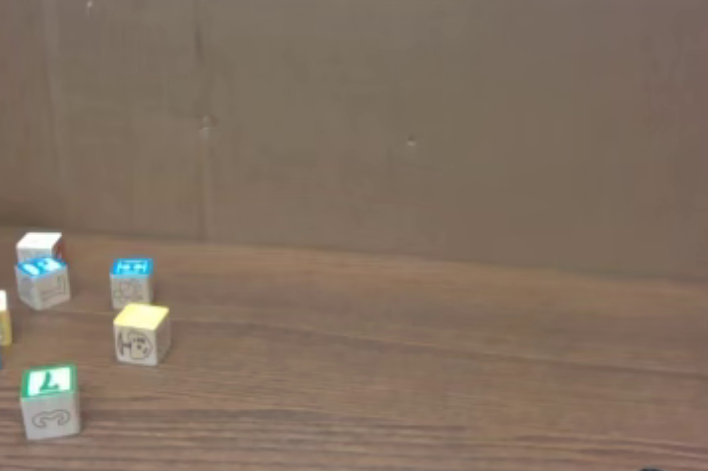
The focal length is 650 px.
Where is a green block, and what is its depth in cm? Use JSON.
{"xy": [52, 378], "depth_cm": 38.0}
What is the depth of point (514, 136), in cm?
57.5
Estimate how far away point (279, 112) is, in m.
0.59
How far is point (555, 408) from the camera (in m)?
0.42
